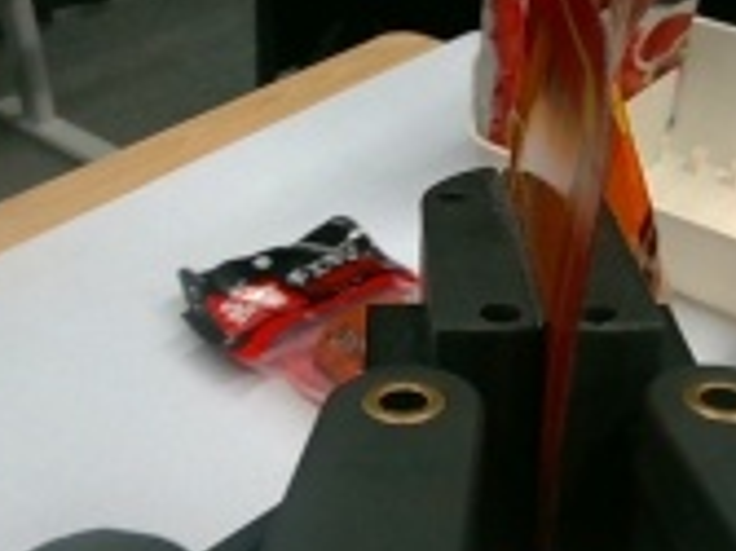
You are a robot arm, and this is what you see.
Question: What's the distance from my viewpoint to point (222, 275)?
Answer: 47.0 cm

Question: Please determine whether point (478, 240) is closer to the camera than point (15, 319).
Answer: Yes

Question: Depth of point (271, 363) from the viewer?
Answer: 42.2 cm

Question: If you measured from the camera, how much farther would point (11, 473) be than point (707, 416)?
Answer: 31.2 cm

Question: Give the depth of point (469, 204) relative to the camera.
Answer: 11.0 cm

